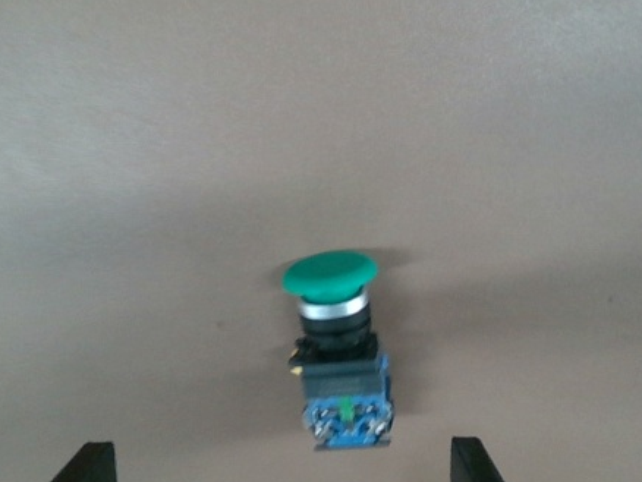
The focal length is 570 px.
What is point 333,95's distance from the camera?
233mm

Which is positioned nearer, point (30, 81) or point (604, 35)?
point (604, 35)

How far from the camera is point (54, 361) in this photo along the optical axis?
0.888 ft

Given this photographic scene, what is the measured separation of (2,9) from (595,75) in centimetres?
24.5

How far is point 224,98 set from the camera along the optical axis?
9.33 inches

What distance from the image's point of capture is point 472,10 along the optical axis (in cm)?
22.0

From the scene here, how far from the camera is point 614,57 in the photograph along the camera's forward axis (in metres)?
0.22

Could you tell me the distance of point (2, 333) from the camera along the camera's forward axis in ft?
0.89

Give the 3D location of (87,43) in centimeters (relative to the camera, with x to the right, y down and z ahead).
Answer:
(-9.8, -8.3, 23.7)

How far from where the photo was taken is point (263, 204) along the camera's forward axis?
246 millimetres

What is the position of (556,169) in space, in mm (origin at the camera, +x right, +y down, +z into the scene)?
(96, -29, 231)

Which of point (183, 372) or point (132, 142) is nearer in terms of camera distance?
point (132, 142)

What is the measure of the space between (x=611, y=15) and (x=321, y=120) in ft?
0.39

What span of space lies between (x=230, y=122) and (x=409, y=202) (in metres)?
0.08

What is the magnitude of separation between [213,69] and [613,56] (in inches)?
6.27

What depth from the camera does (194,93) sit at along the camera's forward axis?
23.7 cm

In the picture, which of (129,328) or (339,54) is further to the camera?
(129,328)

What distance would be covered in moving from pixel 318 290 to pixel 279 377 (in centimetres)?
6.3

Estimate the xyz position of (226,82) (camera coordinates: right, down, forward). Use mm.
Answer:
(-39, -66, 235)

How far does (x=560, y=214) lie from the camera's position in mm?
234

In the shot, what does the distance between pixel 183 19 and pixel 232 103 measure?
0.126 ft
